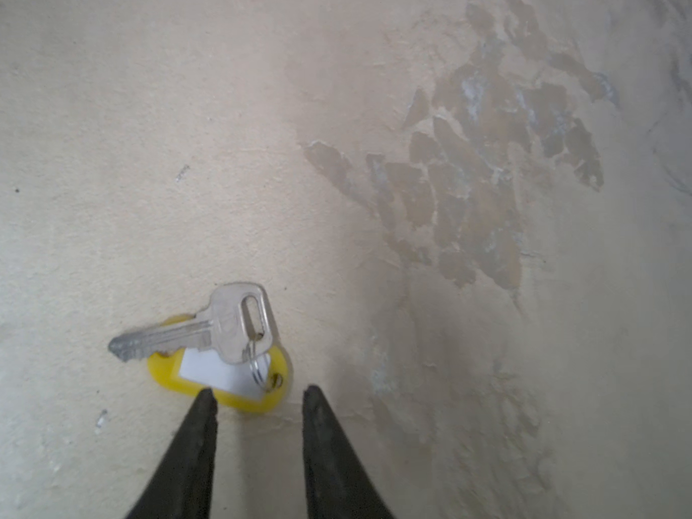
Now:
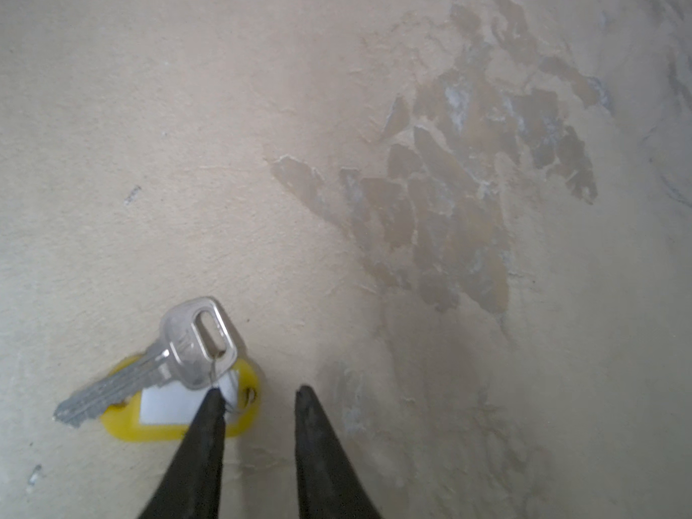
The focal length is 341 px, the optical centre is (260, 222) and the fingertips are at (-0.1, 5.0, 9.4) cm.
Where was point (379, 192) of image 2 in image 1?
[401, 175]
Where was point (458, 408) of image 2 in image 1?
[475, 375]
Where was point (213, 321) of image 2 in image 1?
[256, 307]
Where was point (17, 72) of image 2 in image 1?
[80, 62]
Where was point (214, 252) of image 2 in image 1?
[255, 226]
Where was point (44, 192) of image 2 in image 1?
[105, 169]
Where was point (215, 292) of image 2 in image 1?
[256, 263]
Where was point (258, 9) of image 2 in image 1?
[291, 7]
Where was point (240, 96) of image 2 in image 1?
[276, 86]
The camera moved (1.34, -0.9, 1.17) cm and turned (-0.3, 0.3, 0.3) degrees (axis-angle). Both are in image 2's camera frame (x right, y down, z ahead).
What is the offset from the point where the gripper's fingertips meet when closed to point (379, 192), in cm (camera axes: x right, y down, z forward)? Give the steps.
Match in image 1: (401, 175)
Lens distortion: small
Without the rotation = (401, 175) rotated by (0.3, -0.3, -0.3) degrees = (399, 173)
Parallax in x = 399 - 379 = 20 px
Pixels from centre = 399 - 260 = 139 px
Depth = (focal length * move right - pixels from centre * move ahead) / parallax = (341 * 1.34 - 139 * 1.17) / 20 = (456.94 - 162.63) / 20 = 294.31 / 20 = 14.7 cm
Right of the camera = (x - centre x) * depth / focal length = (379 - 260) * 14.7 / 341 = 5.1 cm
Down from the camera = (y - centre y) * depth / focal length = (192 - 222) * 14.7 / 341 = -1.3 cm
From the fingertips = (right, down, depth) - fingertips = (5.1, -1.3, 14.7) - (-0.1, 5.0, 9.4) = (5.2, -6.3, 5.3) cm
Between the fingers? no
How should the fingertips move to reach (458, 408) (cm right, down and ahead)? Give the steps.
Match in image 1: (475, 375)
Lens distortion: small
Without the rotation = (475, 375) rotated by (0.3, -0.3, -0.3) degrees = (473, 371)
Parallax in y = 371 - 408 = -37 px
Pixels from centre = 371 - 222 = 149 px
Depth = (focal length * move down - pixels from centre * move ahead) / parallax = (341 * (-0.9) - 149 * 1.17) / (-37) = (-306.9 - 174.33) / (-37) = -481.23 / (-37) = 13.0 cm
Right of the camera ~ 7.6 cm
Down from the camera ~ 6.7 cm
From the fingertips = (right, down, depth) - fingertips = (7.6, 6.7, 13.0) - (-0.1, 5.0, 9.4) = (7.7, 1.7, 3.6) cm
Between the fingers? no
